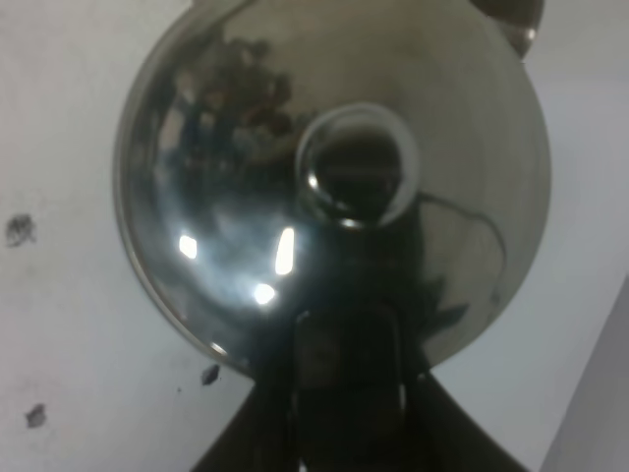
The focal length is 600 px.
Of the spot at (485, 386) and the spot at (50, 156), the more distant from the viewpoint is the spot at (485, 386).
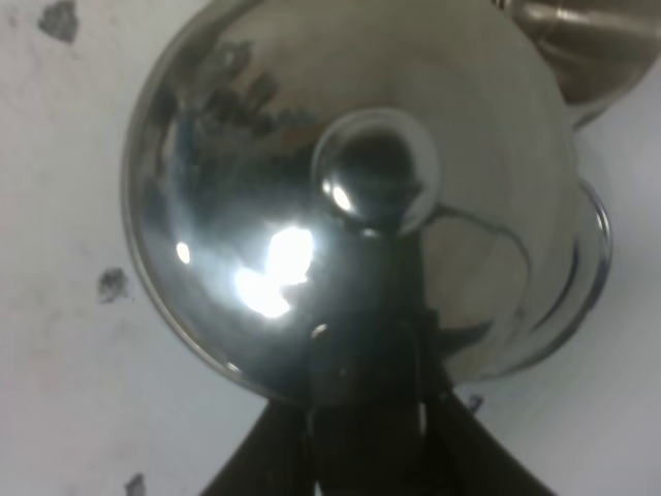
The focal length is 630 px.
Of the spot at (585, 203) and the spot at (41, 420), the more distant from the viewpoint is the spot at (585, 203).
